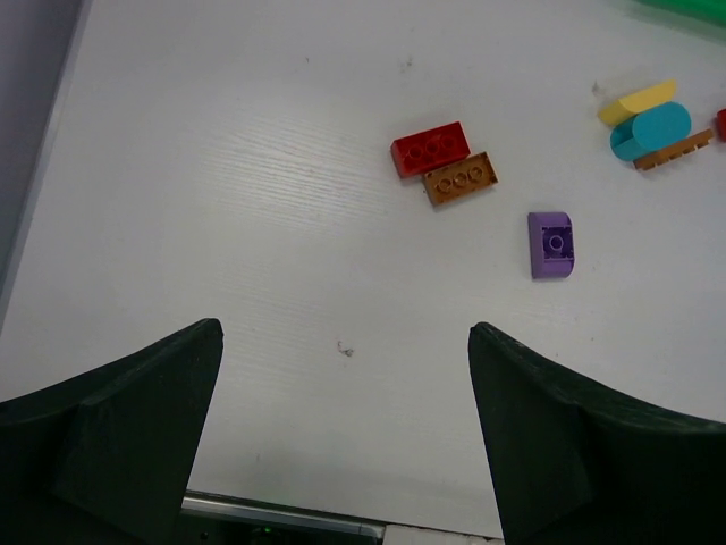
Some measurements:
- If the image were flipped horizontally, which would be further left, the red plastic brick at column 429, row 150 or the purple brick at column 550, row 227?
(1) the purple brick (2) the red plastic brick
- 1
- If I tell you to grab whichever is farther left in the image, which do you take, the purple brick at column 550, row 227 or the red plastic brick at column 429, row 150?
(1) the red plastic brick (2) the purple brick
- 1
